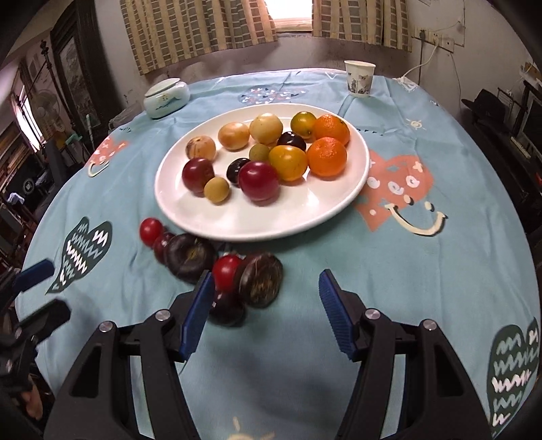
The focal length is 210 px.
What's the distance from my viewpoint to the white plate at pixel (237, 220) in cm? Answer: 20.3
the depth at the dark plum at pixel (225, 310) in cm? Answer: 13.5
Does the camera see pixel (405, 116) from a shorter distance than the red tomato at pixel (151, 230)? Answer: No.
Depth-wise, pixel (346, 210) or pixel (138, 70): which comes first? Answer: pixel (346, 210)
Say whether pixel (380, 167) is located less than 10 centimeters from the camera that shot this. Answer: No.
Give me the range from the camera to pixel (231, 185). I need it in cm. Answer: 23.4
What distance is pixel (418, 245) from the camera at in cm? Answer: 16.1
Could you tell me how far apart pixel (315, 184) and the dark plum at pixel (225, 310) really are in cm? Answer: 15.5
